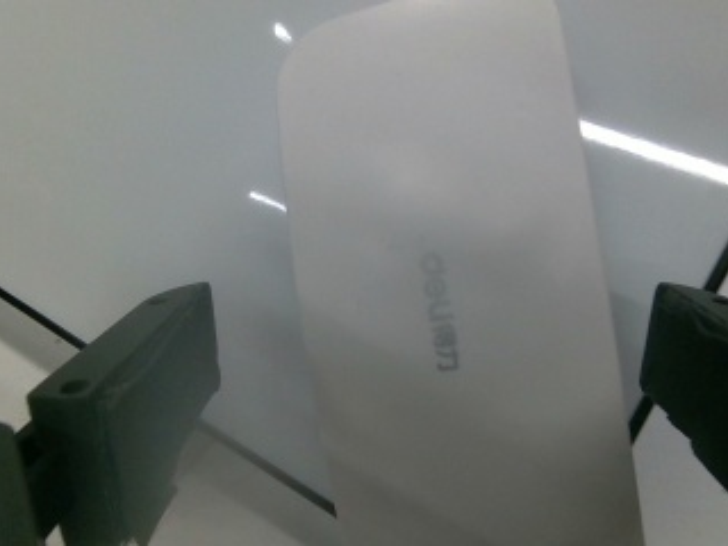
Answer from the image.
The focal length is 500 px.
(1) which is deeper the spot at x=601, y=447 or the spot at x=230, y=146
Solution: spot at x=230, y=146
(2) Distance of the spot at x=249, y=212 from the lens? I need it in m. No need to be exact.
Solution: 0.14
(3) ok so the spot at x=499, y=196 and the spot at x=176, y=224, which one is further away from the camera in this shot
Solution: spot at x=176, y=224
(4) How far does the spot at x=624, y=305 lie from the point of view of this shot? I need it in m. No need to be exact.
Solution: 0.11
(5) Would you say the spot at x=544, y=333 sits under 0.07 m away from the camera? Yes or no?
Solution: no
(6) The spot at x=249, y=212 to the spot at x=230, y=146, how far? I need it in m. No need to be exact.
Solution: 0.02
